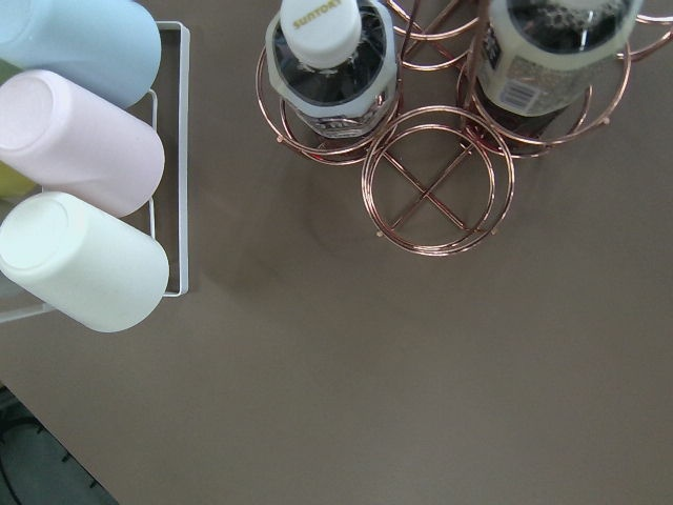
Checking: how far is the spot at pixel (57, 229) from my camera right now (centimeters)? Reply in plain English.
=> It's roughly 25.6cm from the lens.
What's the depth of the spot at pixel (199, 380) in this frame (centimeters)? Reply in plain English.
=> Maybe 41.7cm.
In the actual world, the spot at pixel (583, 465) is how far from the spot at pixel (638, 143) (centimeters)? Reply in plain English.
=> approx 25.1cm
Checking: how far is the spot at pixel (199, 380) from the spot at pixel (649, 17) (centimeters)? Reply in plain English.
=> ~45.2cm
